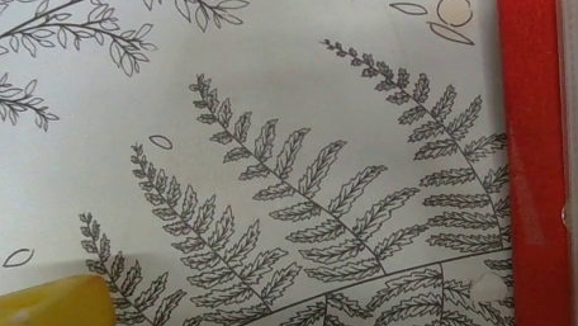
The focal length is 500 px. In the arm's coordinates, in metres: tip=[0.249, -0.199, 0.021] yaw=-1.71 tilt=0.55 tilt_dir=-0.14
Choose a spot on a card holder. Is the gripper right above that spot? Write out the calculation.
Card holder: at (527, 128)
Going straight down, the gripper lands at: (356, 285)
Error right in the image: about 0.035 m
Error up in the image: about 0.031 m
Image right, in the arm's axes = (cos(yaw), sin(yaw)) = (cos(-1.71), sin(-1.71)) = (-0.139, -0.990)
Image up, in the arm's axes = (-sin(yaw), cos(yaw)) = (0.990, -0.139)
Move = error right * image right + error up * image up = 0.035 * (-0.139, -0.990) + 0.031 * (0.990, -0.139) = (0.026, -0.039) m
New position = tip + move = (0.249, -0.199) + (0.026, -0.039) = (0.275, -0.238) m
Distance to move = sqrt(0.026^2 + (-0.039)^2) = 0.047 m
Lined up (within 0.02 m)? 0.047 >= 0.02, so no
